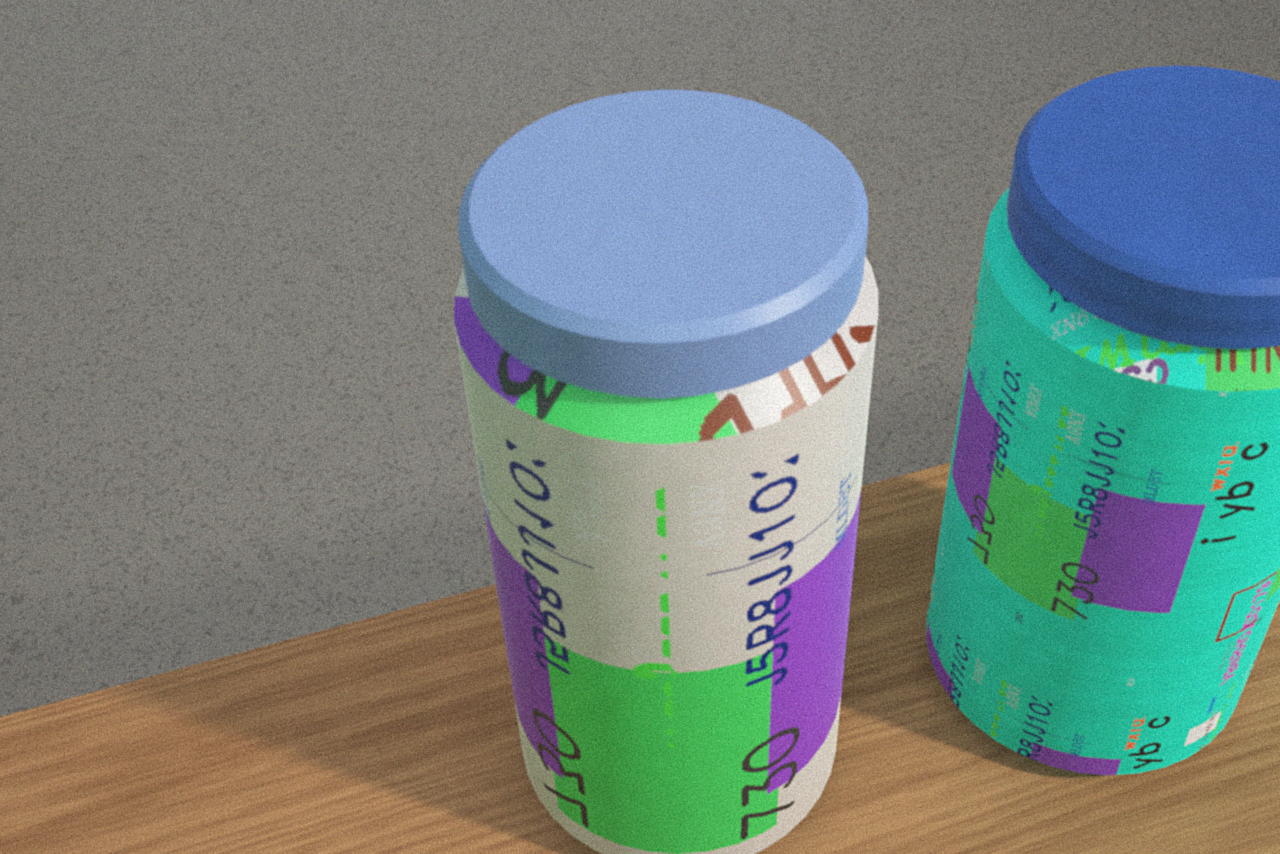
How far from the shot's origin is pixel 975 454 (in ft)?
1.000

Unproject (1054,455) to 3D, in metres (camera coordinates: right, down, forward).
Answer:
(0.075, 0.005, 0.281)

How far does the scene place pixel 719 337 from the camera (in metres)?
0.224

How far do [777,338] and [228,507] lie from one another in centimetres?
150.1

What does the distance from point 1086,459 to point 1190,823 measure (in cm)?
10.7

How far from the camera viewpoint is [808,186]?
24.6 cm

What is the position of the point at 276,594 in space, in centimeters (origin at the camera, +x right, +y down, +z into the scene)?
(-36.9, 17.0, 156.6)

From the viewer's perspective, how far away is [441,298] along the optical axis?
6.195ft

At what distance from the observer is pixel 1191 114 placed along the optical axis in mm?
277

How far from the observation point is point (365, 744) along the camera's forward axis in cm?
35.6

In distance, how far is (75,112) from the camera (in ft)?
7.254

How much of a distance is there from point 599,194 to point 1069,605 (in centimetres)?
12.9

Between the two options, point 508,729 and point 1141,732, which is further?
point 508,729

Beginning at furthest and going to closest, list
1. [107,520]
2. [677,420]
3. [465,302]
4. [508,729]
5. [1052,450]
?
[107,520] → [508,729] → [1052,450] → [465,302] → [677,420]

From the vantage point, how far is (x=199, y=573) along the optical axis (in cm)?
159.0

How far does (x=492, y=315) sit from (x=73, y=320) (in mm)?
1780

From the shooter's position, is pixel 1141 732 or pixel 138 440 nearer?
pixel 1141 732

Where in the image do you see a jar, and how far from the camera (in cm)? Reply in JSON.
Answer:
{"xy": [1119, 427], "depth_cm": 26.7}
